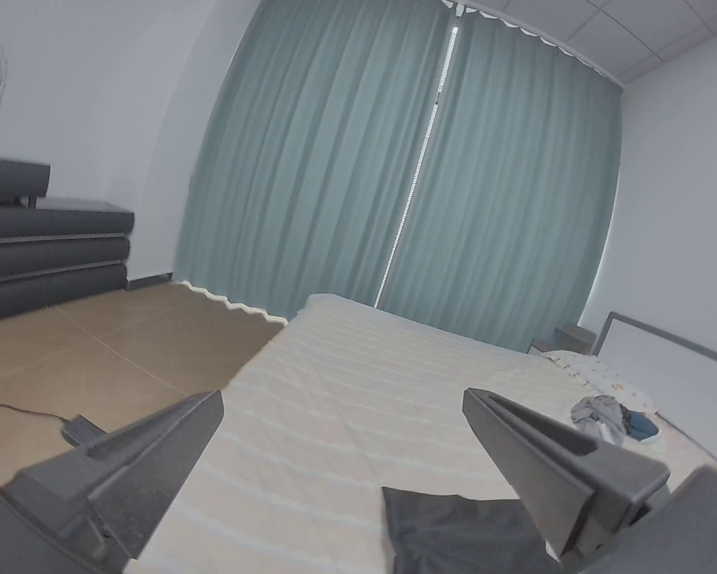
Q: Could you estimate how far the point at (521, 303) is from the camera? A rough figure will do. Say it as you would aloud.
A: one hundred eighty-one centimetres
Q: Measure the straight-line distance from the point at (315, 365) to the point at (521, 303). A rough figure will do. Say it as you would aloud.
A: one hundred seventy-three centimetres
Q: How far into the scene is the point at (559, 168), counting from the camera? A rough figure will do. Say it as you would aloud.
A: one hundred fifty-eight centimetres
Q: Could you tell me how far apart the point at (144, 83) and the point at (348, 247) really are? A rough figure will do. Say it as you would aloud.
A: one hundred ninety-two centimetres
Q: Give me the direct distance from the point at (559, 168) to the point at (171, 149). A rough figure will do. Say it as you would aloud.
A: two hundred eighty-four centimetres
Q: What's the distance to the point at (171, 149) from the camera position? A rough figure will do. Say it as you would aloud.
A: one hundred forty-two centimetres
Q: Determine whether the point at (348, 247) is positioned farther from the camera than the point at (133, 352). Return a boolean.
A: true
